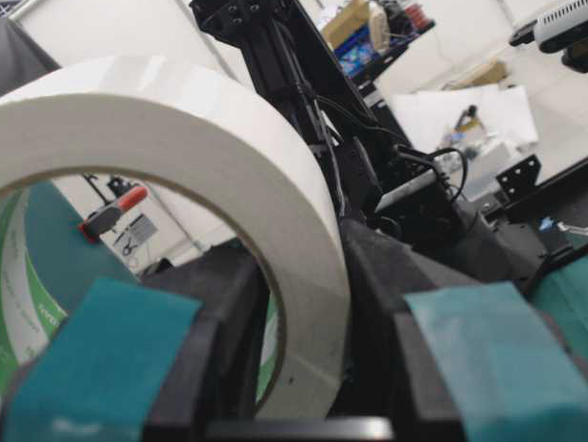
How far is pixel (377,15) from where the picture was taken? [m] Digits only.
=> 2.783
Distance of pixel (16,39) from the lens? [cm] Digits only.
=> 334.5
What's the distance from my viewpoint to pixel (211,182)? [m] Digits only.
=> 0.113
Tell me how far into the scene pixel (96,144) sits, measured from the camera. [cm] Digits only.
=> 10.9
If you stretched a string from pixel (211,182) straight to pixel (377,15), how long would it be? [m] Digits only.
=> 2.856
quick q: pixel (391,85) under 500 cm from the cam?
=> Yes
